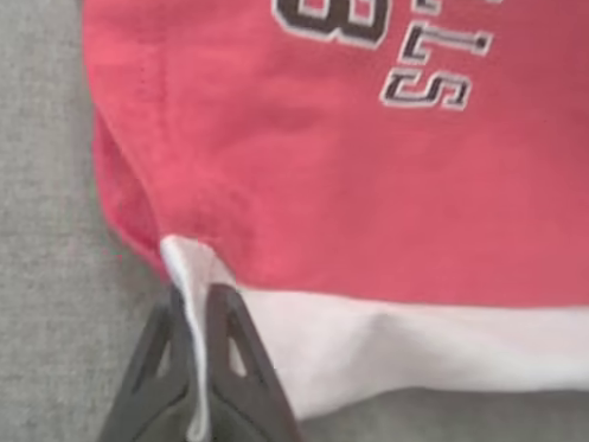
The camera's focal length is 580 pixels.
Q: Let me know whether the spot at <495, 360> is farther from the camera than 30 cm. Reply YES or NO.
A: NO
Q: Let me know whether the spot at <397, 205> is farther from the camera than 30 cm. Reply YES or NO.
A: NO
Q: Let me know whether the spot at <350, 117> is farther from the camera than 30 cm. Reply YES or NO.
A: NO
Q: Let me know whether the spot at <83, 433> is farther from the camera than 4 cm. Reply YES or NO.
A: YES
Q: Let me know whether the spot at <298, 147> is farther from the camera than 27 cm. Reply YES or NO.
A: NO
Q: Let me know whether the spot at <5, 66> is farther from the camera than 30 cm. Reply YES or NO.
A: NO
